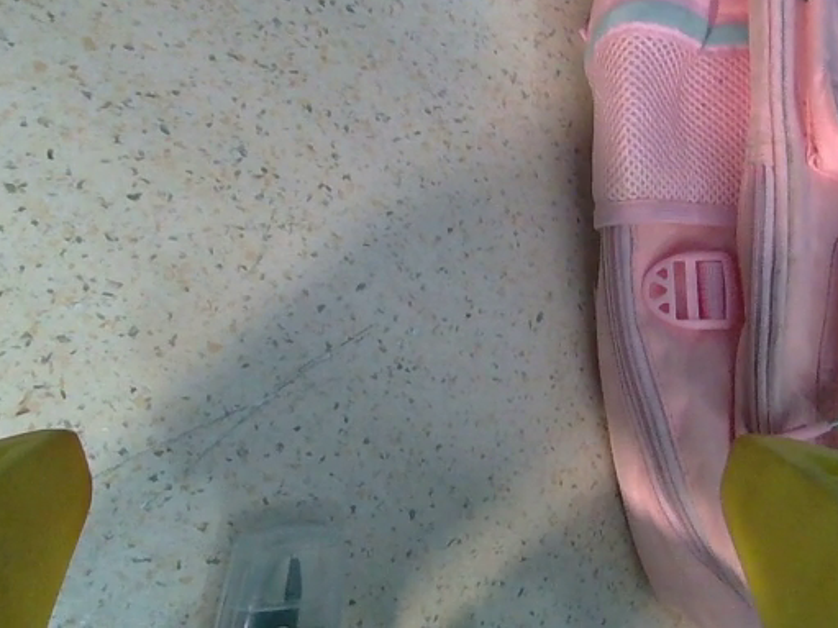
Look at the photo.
To be horizontally centred in the photo, the big soft pink fabric backpack near column 751, row 33 would need to move left.
The gripper is, relative to the pink buckle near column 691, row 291 in this image, on the left.
Along the image's vertical axis, the pink buckle is displaced from the big soft pink fabric backpack near column 751, row 33 in this direction: down.
